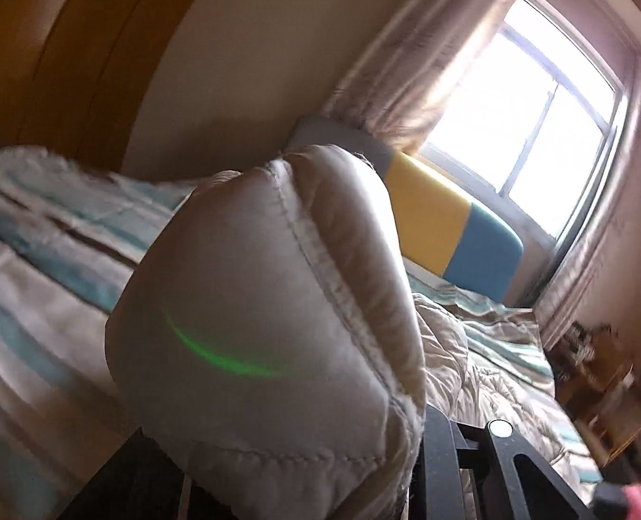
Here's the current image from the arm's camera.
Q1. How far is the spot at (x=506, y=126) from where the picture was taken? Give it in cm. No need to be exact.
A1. roughly 118 cm

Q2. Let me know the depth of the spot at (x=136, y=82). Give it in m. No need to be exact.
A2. roughly 1.08 m

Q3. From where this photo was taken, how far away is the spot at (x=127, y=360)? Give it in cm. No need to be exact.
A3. roughly 6 cm

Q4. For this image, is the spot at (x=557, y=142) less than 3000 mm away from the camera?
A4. yes

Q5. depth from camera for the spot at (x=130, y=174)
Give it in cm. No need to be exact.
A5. roughly 138 cm

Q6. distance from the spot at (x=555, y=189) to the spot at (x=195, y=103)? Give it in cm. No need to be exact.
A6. roughly 198 cm

